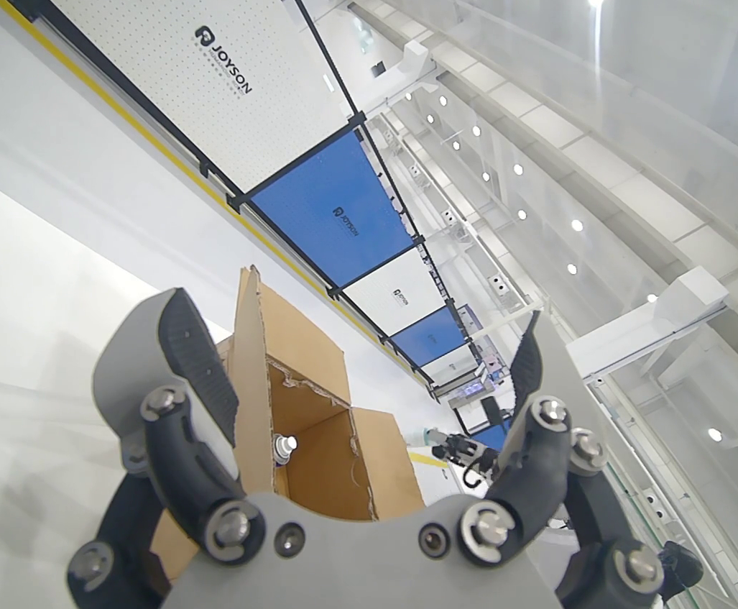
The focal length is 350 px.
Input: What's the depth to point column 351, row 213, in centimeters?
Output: 289.9
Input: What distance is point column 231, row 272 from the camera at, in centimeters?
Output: 203.4
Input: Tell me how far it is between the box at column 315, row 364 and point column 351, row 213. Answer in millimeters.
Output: 2474
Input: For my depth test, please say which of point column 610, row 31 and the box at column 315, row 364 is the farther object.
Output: point column 610, row 31
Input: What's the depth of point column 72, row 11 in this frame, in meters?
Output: 1.463
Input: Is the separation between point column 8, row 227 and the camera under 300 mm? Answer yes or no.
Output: No
